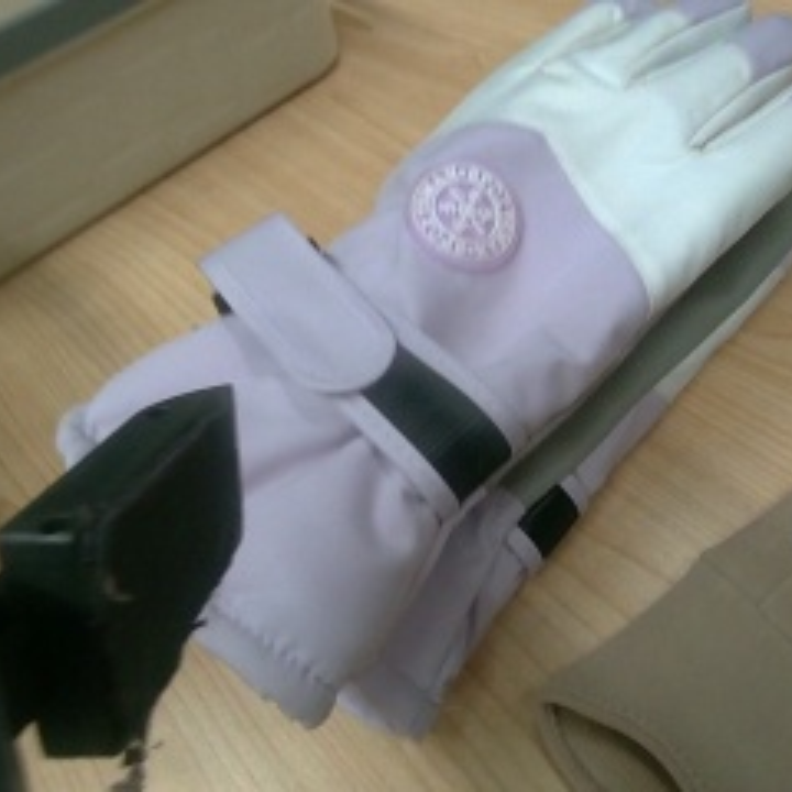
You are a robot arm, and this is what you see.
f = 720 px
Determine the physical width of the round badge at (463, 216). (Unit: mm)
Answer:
It measures about 26 mm.
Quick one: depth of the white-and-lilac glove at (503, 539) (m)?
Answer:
It's roughly 0.178 m from the lens.
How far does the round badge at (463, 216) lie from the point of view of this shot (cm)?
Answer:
Estimated at 17.5 cm.
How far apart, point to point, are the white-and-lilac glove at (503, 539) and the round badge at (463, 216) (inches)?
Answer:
Roughly 3.2 in.
